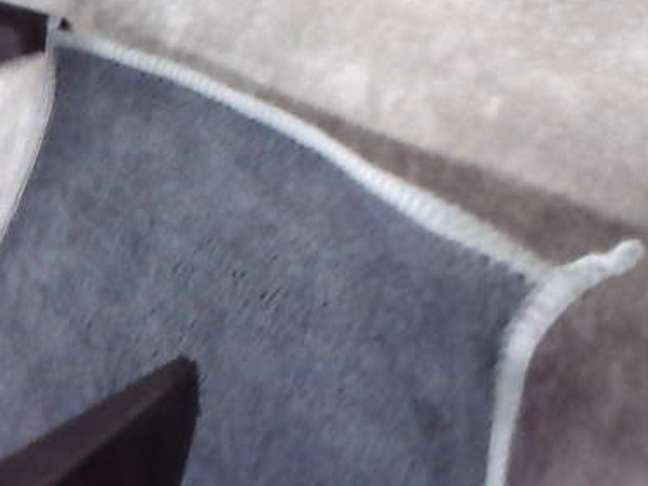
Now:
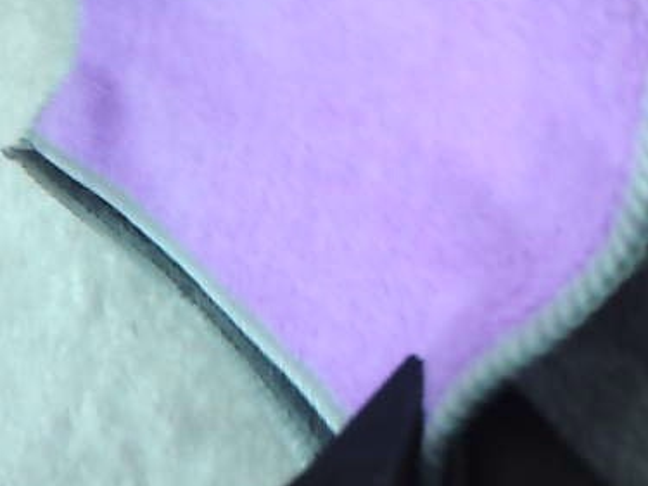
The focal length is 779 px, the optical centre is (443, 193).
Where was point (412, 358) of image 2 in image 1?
on the gripper
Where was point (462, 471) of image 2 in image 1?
on the gripper
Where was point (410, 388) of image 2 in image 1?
on the gripper
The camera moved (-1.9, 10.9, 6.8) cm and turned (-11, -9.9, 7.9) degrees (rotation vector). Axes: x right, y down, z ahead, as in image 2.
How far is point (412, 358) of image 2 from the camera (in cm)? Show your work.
Same point in image 1: it moves with the camera, so can't triangulate
Depth ≈ 12.3 cm
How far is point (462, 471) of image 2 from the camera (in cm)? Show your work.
Same point in image 1: it moves with the camera, so can't triangulate
Depth ≈ 10.6 cm
